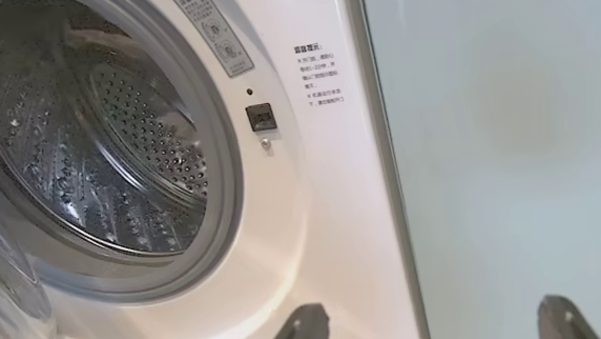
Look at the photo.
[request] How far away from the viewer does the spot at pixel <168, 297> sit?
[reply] 58.8 centimetres
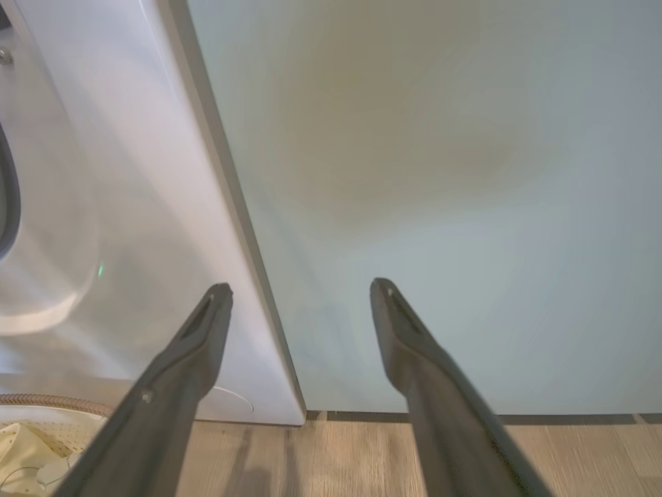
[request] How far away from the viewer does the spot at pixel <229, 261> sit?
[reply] 21.5 centimetres
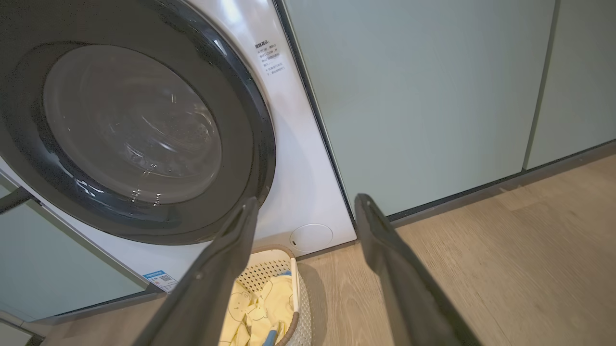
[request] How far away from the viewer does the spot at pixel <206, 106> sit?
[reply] 37.2 centimetres
